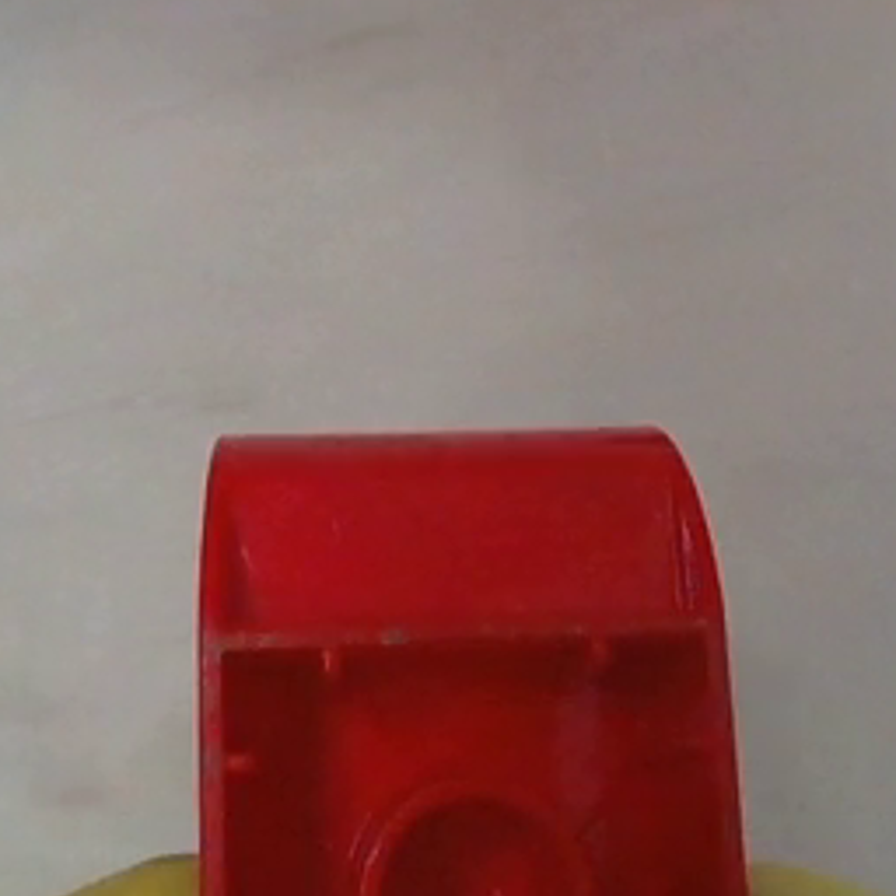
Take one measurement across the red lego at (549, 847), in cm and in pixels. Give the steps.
True span ≈ 2.9 cm
Opposite edges: (204, 847), (740, 847)
Apparent span = 740 − 204 = 536 px
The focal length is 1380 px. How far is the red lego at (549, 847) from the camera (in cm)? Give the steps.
Depth = focal length × true span ÷ apparent span = 1380 × 2.9 ÷ 536 = 7.5 cm
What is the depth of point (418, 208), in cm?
19.9
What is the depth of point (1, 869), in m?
0.16
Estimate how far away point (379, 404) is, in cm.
18.9
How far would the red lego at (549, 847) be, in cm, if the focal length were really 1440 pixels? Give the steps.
Depth = focal length × true span ÷ apparent span = 1440 × 2.9 ÷ 536 = 7.8 cm
